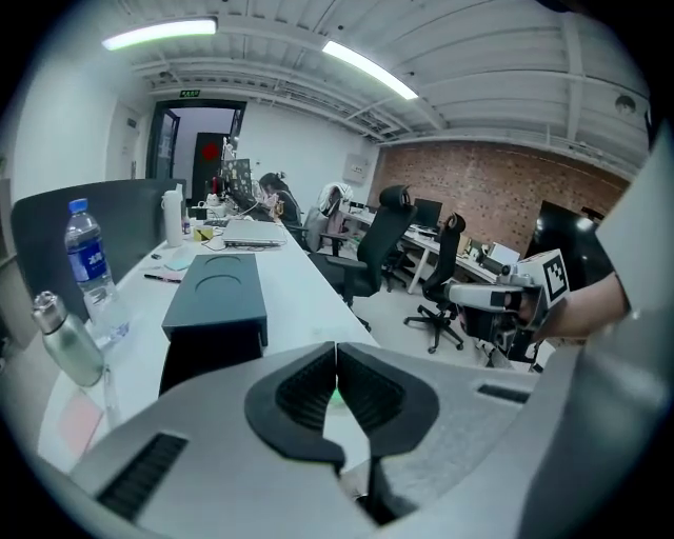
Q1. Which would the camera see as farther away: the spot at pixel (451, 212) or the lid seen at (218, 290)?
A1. spot at pixel (451, 212)

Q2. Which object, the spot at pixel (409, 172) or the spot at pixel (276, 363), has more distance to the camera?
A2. spot at pixel (409, 172)

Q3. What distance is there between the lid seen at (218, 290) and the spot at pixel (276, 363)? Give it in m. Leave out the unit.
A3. 0.24

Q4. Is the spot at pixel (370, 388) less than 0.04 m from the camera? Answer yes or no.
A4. no

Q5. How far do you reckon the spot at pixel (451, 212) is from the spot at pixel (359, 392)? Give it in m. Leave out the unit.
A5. 3.09

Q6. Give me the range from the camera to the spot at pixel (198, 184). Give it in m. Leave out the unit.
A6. 2.42

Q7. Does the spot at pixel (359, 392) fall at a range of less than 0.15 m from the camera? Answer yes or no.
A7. yes

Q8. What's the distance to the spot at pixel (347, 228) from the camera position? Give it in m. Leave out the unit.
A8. 3.71

